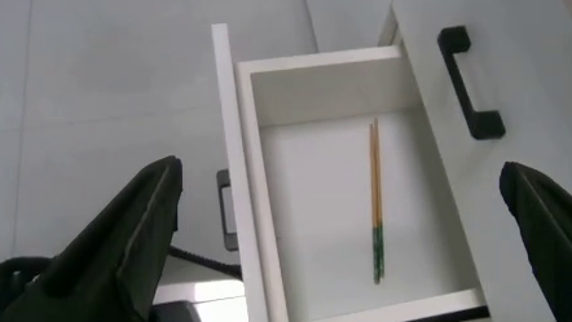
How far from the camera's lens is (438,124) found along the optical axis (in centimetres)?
41.9

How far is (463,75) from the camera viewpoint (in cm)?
35.2

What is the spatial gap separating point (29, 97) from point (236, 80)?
0.856 meters

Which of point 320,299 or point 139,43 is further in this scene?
point 139,43

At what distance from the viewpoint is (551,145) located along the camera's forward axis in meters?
0.253

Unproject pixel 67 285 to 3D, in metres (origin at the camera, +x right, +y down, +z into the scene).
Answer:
(-0.040, 0.023, 0.080)

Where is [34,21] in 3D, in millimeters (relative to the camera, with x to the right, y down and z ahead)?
(-683, -379, 1217)

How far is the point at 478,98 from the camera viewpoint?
1.093 feet

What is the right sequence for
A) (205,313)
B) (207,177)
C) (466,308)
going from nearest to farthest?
(466,308) < (205,313) < (207,177)

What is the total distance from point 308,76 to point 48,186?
77.6cm

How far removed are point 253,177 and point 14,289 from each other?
0.448 m

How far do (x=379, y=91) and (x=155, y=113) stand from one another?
0.677 meters

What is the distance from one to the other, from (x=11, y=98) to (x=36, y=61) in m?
0.120

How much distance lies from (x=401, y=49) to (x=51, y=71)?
982 millimetres

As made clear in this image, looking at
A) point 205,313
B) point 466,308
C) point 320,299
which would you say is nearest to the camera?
point 466,308

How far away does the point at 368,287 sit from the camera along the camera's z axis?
0.534 meters

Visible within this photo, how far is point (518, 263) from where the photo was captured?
1.000 ft

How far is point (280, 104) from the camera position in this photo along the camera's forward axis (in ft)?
1.874

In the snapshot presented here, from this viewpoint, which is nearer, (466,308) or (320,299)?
(466,308)

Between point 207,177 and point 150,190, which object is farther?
point 207,177

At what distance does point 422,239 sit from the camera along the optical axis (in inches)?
21.99

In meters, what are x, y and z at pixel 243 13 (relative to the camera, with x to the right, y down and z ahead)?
(-0.113, -0.403, 1.190)

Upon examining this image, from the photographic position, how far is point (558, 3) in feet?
0.762
